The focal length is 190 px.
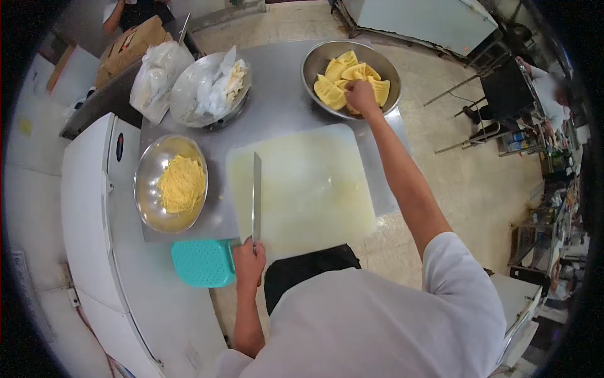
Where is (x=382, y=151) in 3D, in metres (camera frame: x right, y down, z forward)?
(0.172, -0.079, 0.384)

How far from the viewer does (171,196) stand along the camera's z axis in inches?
20.48

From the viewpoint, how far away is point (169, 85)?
0.487 meters

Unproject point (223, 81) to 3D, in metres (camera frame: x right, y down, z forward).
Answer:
(-0.258, -0.351, 0.529)

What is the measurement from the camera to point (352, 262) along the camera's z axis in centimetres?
62.6

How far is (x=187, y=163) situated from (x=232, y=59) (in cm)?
37.4

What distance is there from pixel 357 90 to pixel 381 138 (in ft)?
0.450

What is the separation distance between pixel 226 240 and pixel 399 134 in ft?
2.847

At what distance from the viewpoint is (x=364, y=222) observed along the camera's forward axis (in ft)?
1.774

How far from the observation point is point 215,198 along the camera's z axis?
22.17 inches

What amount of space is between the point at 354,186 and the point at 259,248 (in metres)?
0.303

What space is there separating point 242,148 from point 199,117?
0.187 metres

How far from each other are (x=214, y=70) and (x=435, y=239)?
76.6 cm

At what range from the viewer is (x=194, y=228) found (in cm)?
58.1

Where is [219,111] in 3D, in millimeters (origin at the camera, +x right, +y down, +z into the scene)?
(-250, -233, 516)

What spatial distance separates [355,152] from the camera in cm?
53.6

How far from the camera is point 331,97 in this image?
54.6cm

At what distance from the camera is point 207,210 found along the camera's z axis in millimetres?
571
